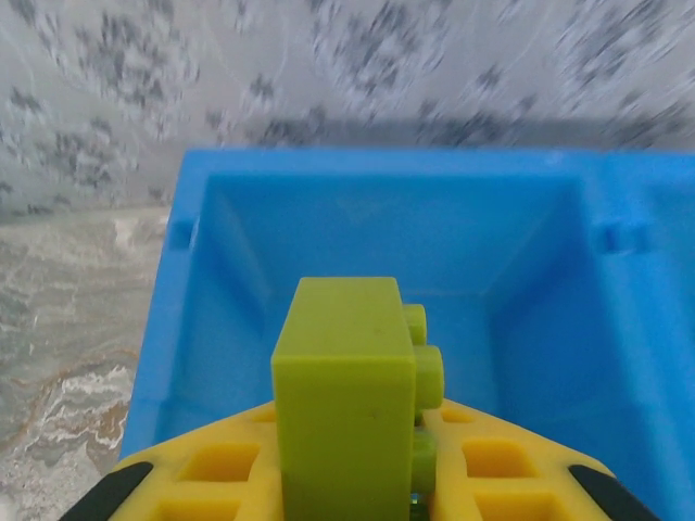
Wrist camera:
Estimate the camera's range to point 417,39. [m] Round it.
0.19 m
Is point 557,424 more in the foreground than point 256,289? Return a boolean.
true
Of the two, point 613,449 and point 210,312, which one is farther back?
point 210,312
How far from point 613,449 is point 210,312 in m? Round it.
0.14 m
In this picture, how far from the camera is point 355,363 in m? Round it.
0.06 m
